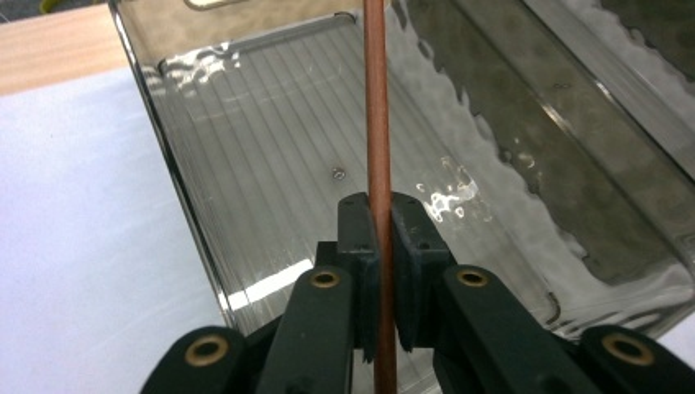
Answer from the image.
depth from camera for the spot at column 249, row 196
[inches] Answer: 8.0 inches
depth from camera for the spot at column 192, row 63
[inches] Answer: 9.4 inches
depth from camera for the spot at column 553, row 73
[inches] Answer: 7.1 inches
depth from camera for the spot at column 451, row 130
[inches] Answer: 8.7 inches
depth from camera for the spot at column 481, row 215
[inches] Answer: 8.4 inches
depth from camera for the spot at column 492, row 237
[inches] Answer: 8.2 inches
